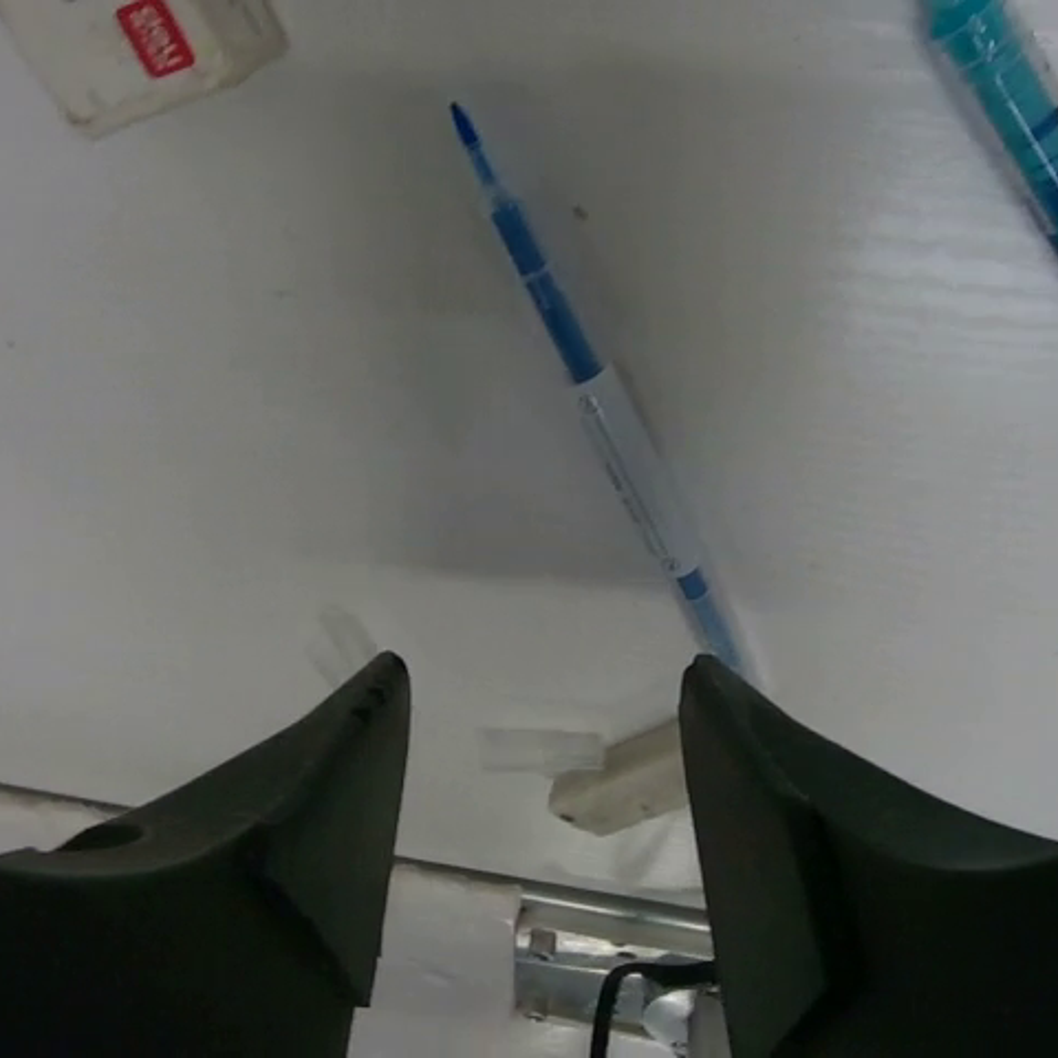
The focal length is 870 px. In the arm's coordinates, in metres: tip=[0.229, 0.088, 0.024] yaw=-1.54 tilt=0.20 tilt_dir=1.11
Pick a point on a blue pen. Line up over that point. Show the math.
Blue pen: pixel (981, 38)
Where the gripper would land: (578, 519)
Gap right in the picture ≈ 0.050 m
Gap up in the picture ≈ 0.092 m
Picture right, in the arm's axes = (cos(yaw), sin(yaw)) = (cos(-1.54), sin(-1.54)) = (0.031, -1.000)
Picture up, in the arm's axes = (-sin(yaw), cos(yaw)) = (1.000, 0.031)
Move = gap right · picture right + gap up · picture up = 0.050 · (0.031, -1.000) + 0.092 · (1.000, 0.031) = (0.094, -0.047) m
Target = tip + move = (0.229, 0.088) + (0.094, -0.047) = (0.323, 0.041) m
Length of the move = √(0.094² + (-0.047)²) = 0.105 m
Lined up before the move (within 0.02 m)? 0.105 ≥ 0.02, so no
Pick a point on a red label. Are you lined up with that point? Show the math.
Red label: pixel (155, 34)
Where the gripper would land: (578, 519)
Gap right in the picture ≈ -0.052 m
Gap up in the picture ≈ 0.091 m
Picture right, in the arm's axes = (cos(yaw), sin(yaw)) = (cos(-1.54), sin(-1.54)) = (0.031, -1.000)
Picture up, in the arm's axes = (-sin(yaw), cos(yaw)) = (1.000, 0.031)
Move = gap right · picture right + gap up · picture up = -0.052 · (0.031, -1.000) + 0.091 · (1.000, 0.031) = (0.089, 0.055) m
Target = tip + move = (0.229, 0.088) + (0.089, 0.055) = (0.318, 0.143) m
Length of the move = √(0.089² + 0.055²) = 0.105 m
Lined up (within 0.02 m)? 0.105 ≥ 0.02, so no
